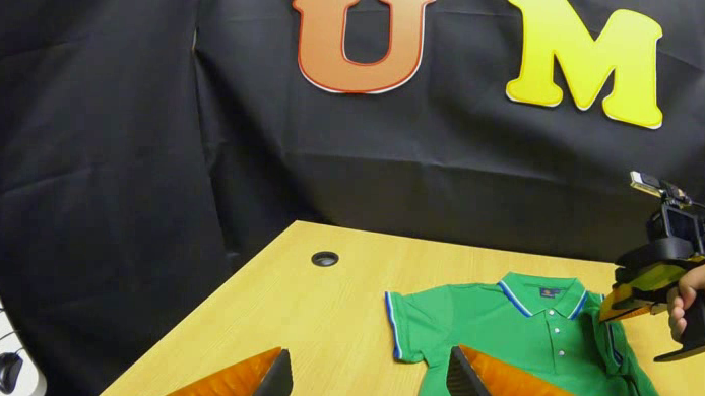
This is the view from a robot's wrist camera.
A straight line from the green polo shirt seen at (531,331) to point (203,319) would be 49.7 cm long.
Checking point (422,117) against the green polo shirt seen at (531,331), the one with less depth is the green polo shirt seen at (531,331).
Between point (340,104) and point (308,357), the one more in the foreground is point (308,357).
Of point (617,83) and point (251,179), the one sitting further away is point (251,179).
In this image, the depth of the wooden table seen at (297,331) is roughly 41.6 cm.
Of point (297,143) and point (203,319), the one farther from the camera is point (297,143).
